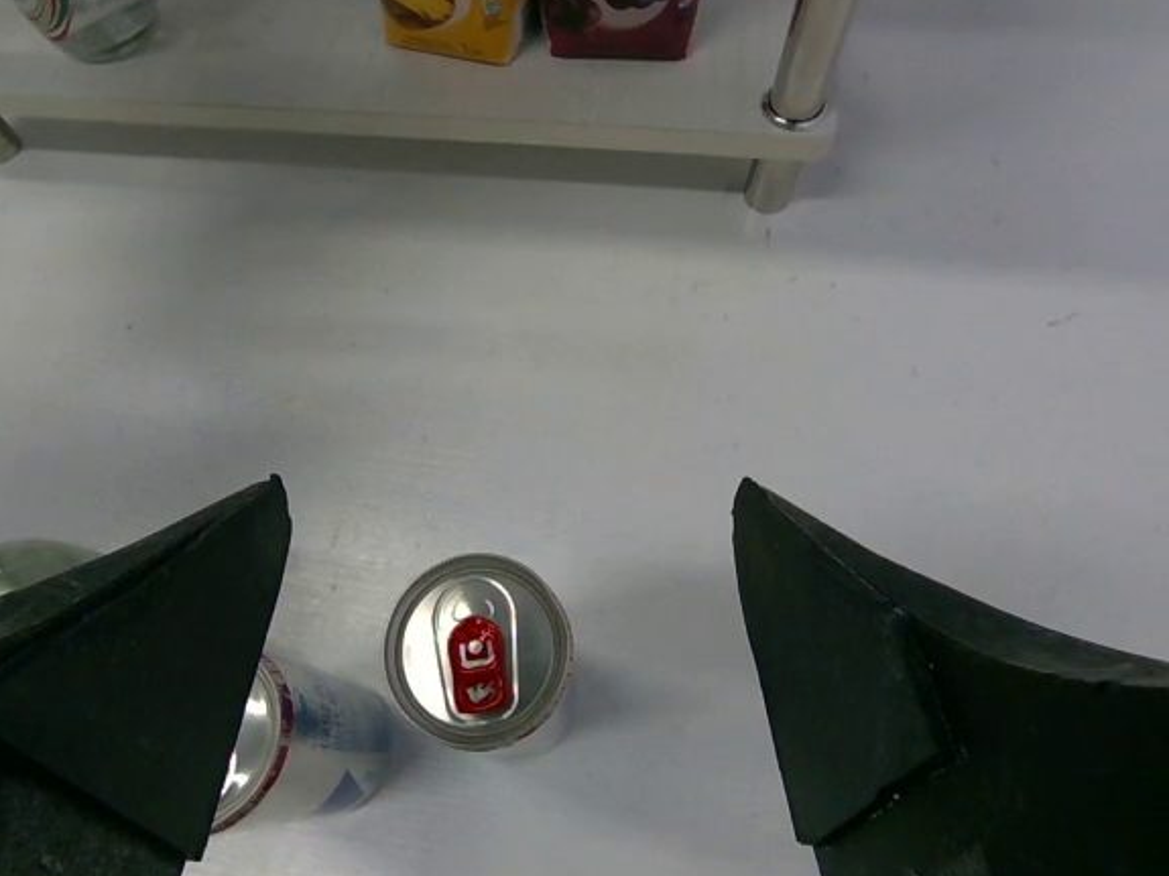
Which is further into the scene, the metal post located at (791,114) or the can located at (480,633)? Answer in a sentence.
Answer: For the metal post located at (791,114) versus the can located at (480,633), the deeper object is the metal post.
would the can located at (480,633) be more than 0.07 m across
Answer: No.
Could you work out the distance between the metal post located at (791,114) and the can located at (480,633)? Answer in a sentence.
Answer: The distance of the metal post located at (791,114) from the can located at (480,633) is about 11.2 in.
